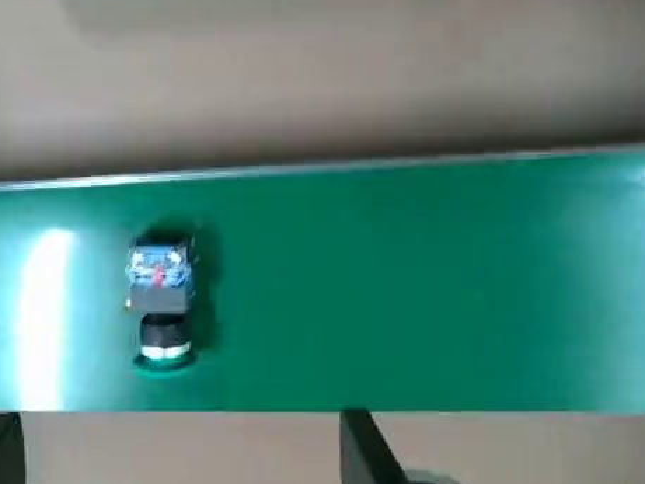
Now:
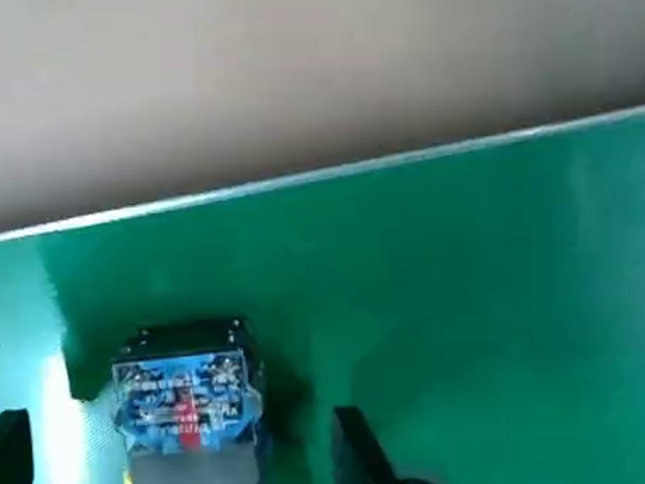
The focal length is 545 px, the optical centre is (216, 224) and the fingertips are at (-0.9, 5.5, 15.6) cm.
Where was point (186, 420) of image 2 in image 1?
[157, 276]
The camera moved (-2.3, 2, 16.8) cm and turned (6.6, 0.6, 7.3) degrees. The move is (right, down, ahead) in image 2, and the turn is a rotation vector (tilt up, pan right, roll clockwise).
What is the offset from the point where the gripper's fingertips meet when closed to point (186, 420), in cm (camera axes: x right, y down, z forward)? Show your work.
In image 1: (157, 276)
Lens distortion: small
Without the rotation = (157, 276) rotated by (-6.6, -0.6, -7.3) degrees = (161, 348)
Parallax in y = 348 − 420 = -72 px
Pixels from centre = 348 − 224 = 124 px
Depth = (focal length × move down − pixels from centre × move ahead) / parallax = (545 × 2 − 124 × 16.8) / (-72) = (1090 − 2083.2) / (-72) = -993.2 / (-72) = 13.8 cm
Right of the camera = (x − centre x) × depth / focal length = (186 − 216) × 13.8 / 545 = -0.8 cm
Down from the camera = (y − centre y) × depth / focal length = (420 − 224) × 13.8 / 545 = 5.0 cm
Offset = (right, down, depth) − fingertips = (-0.8, 5.0, 13.8) − (-0.9, 5.5, 15.6) = (0.1, -0.5, -1.8) cm
Would the fingertips close on that exact spot? yes
